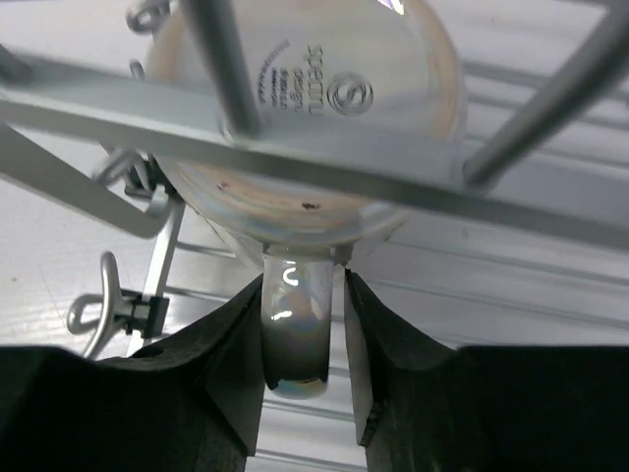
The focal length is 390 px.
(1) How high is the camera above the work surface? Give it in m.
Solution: 0.250 metres.
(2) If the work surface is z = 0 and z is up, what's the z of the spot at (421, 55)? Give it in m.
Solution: 0.159 metres.
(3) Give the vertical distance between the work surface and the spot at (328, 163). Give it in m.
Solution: 0.208 metres.
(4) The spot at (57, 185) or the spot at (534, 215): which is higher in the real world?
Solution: The spot at (534, 215).
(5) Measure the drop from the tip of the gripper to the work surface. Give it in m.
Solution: 0.100 metres.
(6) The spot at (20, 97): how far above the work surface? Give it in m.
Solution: 0.208 metres.
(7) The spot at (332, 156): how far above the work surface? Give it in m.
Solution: 0.208 metres.
